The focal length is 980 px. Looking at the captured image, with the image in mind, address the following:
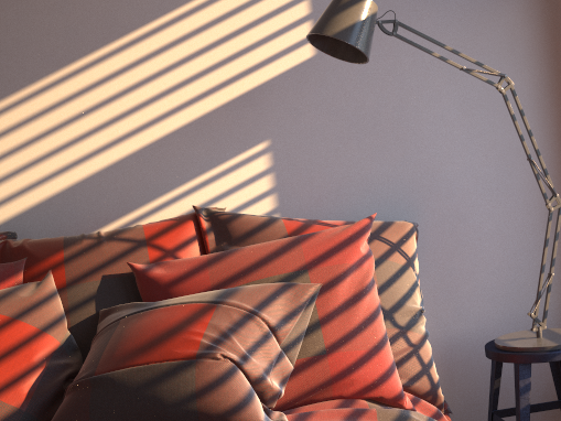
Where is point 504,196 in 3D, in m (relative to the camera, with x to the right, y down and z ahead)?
(0.79, -0.05, 3.44)

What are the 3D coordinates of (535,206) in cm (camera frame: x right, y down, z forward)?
(90, -1, 345)

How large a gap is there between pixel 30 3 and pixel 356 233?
1356 mm

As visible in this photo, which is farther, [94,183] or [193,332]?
[94,183]

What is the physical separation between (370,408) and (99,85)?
1477 millimetres

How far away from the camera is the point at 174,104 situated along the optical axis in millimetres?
3321

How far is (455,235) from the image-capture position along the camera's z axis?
11.3 feet

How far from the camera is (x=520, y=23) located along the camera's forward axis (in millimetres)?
3423

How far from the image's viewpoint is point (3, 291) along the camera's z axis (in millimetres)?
2773

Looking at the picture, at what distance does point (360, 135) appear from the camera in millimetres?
3385

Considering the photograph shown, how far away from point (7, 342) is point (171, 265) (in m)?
0.53

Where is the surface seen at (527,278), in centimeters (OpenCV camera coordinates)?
(88, 24, 346)

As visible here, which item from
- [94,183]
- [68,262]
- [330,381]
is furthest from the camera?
[94,183]

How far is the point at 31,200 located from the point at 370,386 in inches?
54.9

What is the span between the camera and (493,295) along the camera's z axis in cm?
345

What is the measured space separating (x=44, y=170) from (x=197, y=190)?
1.69ft

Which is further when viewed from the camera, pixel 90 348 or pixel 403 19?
pixel 403 19

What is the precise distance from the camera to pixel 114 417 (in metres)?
2.29

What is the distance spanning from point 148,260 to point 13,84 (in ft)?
2.62

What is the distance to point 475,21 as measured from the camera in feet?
11.2

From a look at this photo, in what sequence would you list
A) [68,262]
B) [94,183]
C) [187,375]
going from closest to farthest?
1. [187,375]
2. [68,262]
3. [94,183]

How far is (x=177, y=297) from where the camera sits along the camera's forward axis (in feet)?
9.12

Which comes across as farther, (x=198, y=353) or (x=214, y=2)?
(x=214, y=2)
